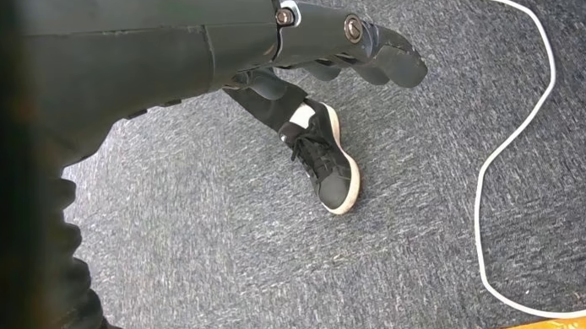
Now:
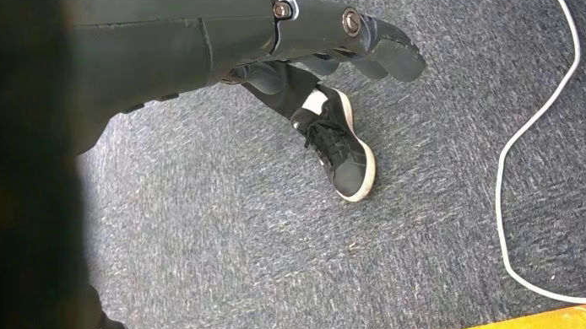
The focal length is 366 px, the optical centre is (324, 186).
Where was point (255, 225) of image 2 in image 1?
[243, 235]
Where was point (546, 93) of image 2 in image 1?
[524, 113]
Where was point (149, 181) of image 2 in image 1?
[139, 189]
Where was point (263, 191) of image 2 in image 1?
[251, 202]
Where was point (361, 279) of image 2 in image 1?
[345, 291]
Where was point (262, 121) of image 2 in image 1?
[252, 132]
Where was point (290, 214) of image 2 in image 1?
[277, 225]
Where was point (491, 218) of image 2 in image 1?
[470, 233]
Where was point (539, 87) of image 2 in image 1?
[518, 107]
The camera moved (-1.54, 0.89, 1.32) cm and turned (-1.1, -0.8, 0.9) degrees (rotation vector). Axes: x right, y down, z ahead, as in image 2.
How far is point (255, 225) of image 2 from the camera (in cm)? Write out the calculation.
Match in image 1: (243, 235)
Lens distortion: small
With the camera's turn undone = (243, 235) rotated by (1.1, 0.8, -0.9) degrees = (249, 229)
Disparity in x = 249 − 255 = -6 px, too small to triangulate
Depth ≈ 72.4 cm
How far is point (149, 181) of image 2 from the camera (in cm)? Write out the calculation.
Match in image 1: (139, 189)
Lens distortion: small
With the camera's turn undone = (139, 189) rotated by (1.1, 0.8, -0.9) degrees = (145, 185)
Disparity in x = 145 − 149 = -4 px, too small to triangulate
Depth ≈ 96.2 cm
